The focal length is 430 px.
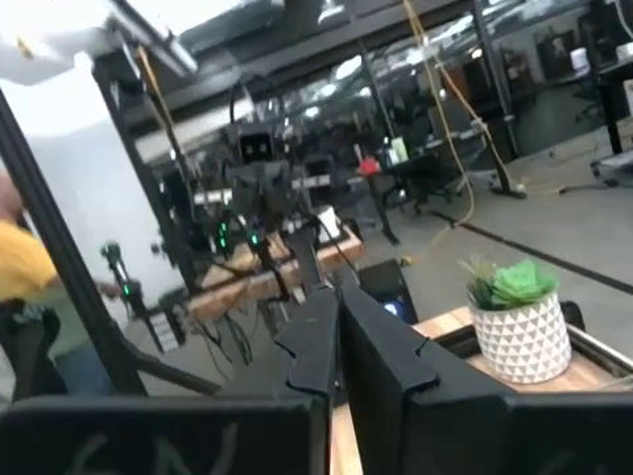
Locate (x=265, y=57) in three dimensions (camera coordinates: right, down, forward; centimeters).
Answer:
(-59.1, -208.6, 493.7)

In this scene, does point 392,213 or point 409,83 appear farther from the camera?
point 392,213

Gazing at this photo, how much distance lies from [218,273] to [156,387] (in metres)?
1.334

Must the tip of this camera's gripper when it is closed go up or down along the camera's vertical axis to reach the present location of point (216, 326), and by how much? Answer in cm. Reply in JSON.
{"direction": "down", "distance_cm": 38.2}

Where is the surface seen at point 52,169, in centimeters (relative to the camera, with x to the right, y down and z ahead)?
(-194.8, -50.1, 308.3)

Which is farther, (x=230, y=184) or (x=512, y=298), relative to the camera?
(x=512, y=298)

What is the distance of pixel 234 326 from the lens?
193.3cm

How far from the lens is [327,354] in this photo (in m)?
0.070

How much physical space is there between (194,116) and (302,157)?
4747 millimetres

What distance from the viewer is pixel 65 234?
685 millimetres

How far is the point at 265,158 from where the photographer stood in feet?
1.725

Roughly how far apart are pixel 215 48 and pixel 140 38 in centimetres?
185.5

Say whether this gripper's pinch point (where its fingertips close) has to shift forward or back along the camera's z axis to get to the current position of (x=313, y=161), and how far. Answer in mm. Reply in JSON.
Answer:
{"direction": "forward", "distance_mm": 422}

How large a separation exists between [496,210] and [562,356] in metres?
4.058

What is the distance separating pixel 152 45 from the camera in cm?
330.1

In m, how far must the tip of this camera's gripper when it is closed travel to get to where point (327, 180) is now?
0.427

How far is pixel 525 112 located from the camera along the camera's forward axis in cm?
497.5

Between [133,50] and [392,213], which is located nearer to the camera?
[133,50]

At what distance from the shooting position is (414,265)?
3761mm

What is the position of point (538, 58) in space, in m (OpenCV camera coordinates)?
(2.476, -1.994, 4.817)

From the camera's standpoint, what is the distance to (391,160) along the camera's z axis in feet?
15.076

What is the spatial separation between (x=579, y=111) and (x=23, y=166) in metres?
5.659

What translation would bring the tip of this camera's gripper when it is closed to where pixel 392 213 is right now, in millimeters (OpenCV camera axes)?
(951, -330, 5394)

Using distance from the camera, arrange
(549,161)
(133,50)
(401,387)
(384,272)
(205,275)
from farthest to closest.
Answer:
(549,161) → (133,50) → (384,272) → (205,275) → (401,387)

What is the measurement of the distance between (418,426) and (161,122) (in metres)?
4.600

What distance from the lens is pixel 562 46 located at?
4.770 metres

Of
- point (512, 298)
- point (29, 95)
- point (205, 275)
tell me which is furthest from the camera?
point (29, 95)
